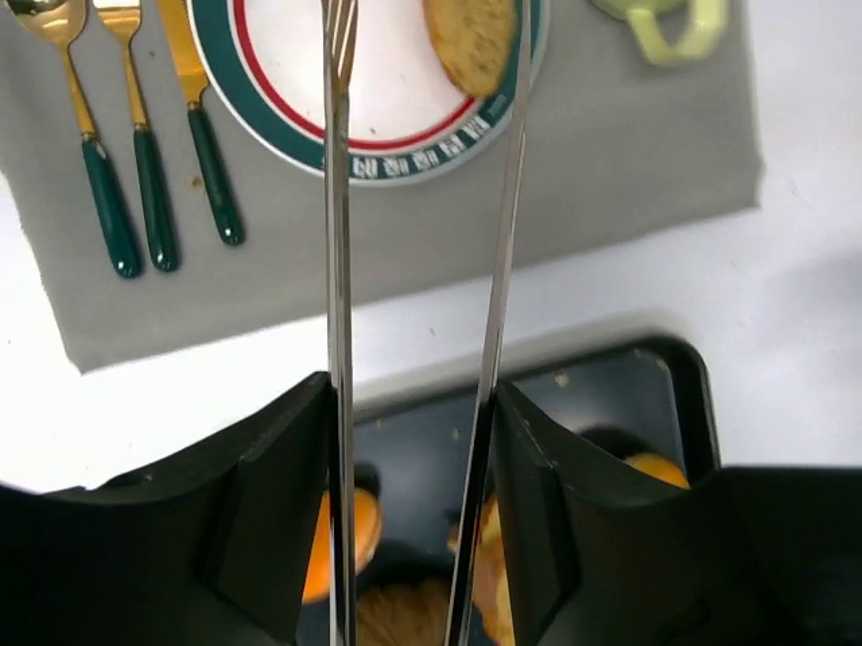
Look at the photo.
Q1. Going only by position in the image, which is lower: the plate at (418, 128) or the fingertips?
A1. the fingertips

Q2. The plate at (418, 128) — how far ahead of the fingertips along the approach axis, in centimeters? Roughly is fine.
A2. about 21 centimeters

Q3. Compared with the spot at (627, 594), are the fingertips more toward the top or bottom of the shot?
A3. top

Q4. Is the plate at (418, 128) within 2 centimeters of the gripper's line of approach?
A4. no

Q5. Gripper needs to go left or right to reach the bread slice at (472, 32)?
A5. right

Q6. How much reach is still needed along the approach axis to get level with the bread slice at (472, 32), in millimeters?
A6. about 232 millimeters

